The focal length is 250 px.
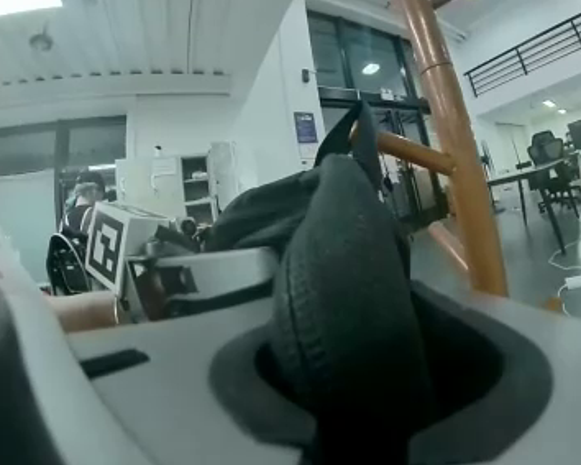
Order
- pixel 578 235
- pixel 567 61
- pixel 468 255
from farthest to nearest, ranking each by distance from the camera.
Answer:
pixel 567 61
pixel 578 235
pixel 468 255

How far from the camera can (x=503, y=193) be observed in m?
3.92

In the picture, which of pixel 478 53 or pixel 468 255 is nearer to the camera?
pixel 468 255

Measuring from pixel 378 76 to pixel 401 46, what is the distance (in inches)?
52.87

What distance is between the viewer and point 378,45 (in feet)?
12.96

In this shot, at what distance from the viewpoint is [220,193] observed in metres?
2.51

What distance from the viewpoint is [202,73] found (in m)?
2.64

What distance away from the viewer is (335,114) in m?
3.58

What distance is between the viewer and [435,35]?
0.14m

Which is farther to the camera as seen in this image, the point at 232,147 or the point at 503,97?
the point at 503,97

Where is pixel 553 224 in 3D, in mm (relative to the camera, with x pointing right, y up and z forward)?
(1841, -80, 1150)

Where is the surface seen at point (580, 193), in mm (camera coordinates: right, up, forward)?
(4227, 271, 2045)

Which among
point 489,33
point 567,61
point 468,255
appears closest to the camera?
point 468,255

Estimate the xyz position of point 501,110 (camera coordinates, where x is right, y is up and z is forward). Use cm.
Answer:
(477.3, 265.8, 381.6)

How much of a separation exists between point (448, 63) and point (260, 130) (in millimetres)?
3067

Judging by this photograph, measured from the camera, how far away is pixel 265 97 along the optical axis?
9.783 feet

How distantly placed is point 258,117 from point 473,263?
3.19 m

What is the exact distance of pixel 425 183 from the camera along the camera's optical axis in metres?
4.11

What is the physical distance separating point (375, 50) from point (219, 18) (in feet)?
12.02

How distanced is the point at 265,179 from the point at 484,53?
19.267 ft

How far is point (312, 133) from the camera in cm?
316.2

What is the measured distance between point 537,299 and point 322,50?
450.3 centimetres

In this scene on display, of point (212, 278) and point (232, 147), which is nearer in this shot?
point (212, 278)
